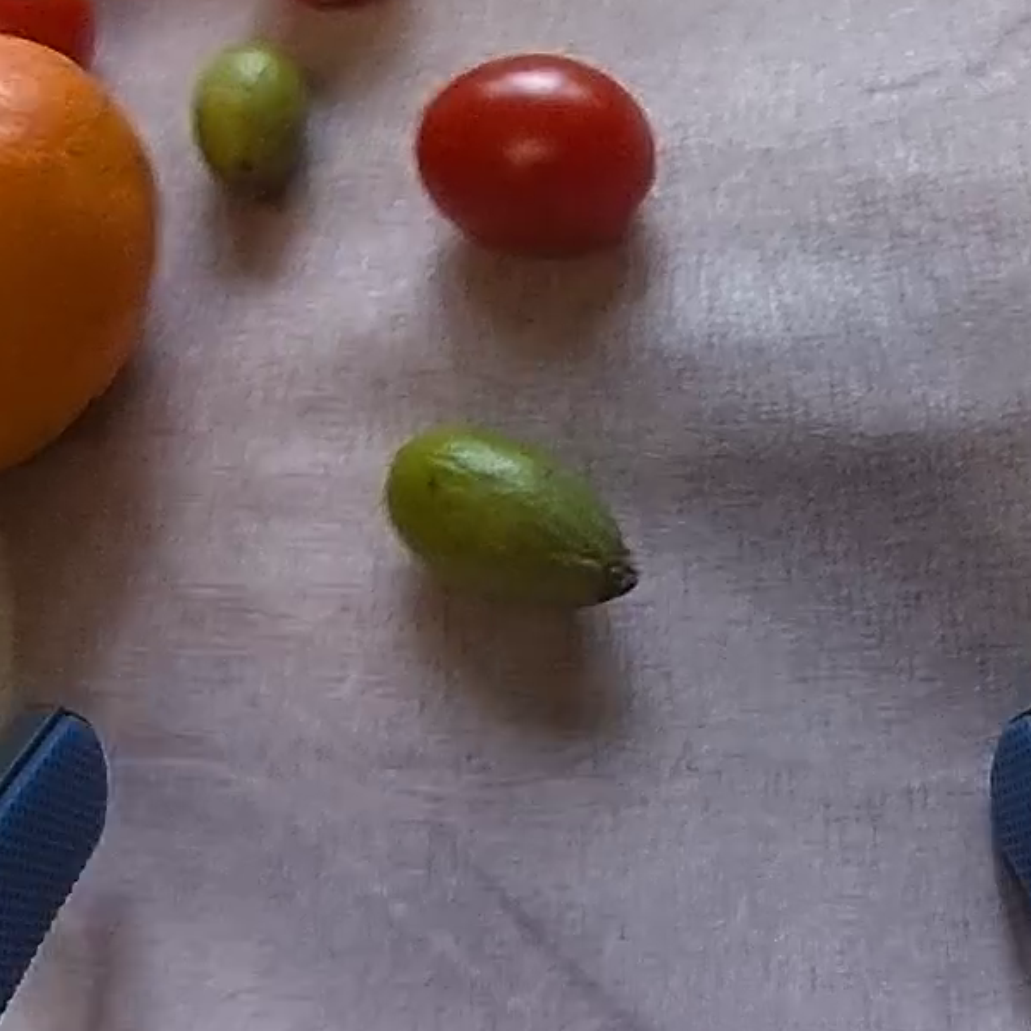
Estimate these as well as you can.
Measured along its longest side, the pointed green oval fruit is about 2.9 cm.
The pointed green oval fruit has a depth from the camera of 11.1 cm.
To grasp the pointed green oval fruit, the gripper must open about 1.7 cm.
